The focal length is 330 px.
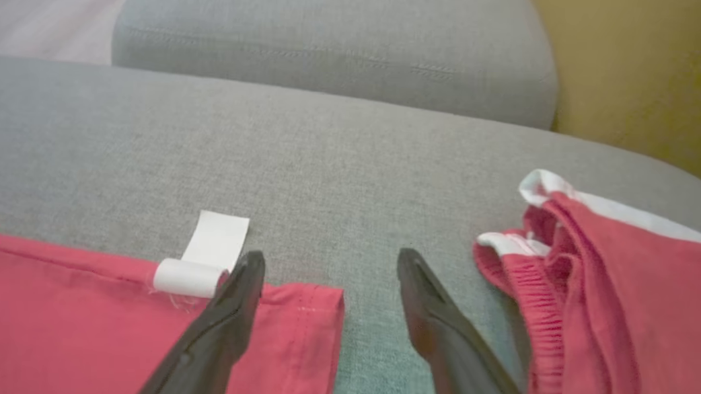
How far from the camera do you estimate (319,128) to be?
0.236 m

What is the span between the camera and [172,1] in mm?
380

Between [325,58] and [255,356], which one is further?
[325,58]

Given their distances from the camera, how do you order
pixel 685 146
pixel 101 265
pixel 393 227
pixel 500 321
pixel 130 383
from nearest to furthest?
pixel 130 383 < pixel 101 265 < pixel 500 321 < pixel 393 227 < pixel 685 146

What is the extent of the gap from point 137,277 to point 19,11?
1406 mm

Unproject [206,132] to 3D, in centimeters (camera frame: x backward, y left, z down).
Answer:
(-21.3, 9.3, -4.2)

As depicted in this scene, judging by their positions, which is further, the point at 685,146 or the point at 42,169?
the point at 685,146

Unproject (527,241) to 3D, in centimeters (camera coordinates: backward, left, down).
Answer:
(-16.0, -8.3, 2.1)

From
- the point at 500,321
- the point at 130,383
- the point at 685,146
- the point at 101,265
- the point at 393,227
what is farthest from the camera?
the point at 685,146

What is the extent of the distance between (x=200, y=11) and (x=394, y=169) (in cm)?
31.5

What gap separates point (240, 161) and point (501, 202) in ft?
0.530

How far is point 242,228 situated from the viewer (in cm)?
16.6

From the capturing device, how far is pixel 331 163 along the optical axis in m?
0.211

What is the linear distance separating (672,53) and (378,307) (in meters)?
0.392

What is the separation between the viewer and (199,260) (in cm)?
15.0

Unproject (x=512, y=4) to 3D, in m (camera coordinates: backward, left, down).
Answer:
(-0.467, -0.208, -0.248)

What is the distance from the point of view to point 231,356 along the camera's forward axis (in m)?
0.075

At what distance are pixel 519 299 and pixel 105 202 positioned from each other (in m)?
0.203

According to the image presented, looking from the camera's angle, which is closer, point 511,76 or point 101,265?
point 101,265

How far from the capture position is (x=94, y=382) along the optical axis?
111mm

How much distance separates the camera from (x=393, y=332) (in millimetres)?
145

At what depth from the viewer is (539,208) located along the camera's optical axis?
6.53 inches

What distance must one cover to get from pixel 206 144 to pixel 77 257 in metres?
0.097
